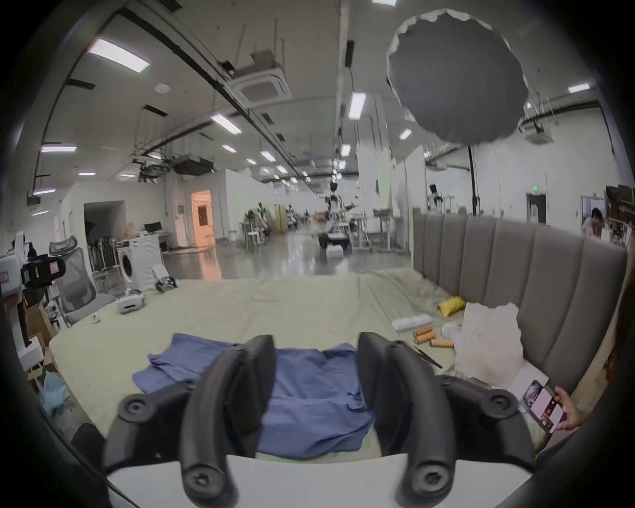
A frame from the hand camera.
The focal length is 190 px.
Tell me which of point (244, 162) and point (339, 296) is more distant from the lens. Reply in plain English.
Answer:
My answer is point (244, 162).
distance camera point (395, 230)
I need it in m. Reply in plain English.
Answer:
About 4.18 m.
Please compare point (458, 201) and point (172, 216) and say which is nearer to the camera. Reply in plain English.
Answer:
Point (172, 216) sits closer.
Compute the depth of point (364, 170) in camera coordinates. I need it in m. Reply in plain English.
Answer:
Somewhere near 5.56 m.
